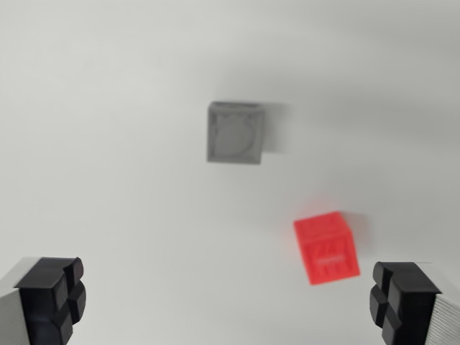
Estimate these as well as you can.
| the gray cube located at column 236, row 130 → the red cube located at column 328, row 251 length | 159 millimeters |
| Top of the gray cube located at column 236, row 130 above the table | 52 millimeters |
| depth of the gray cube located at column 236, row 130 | 349 millimeters |
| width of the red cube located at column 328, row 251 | 55 millimeters |
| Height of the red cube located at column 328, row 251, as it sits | 54 millimeters |
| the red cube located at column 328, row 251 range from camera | 381 millimeters |
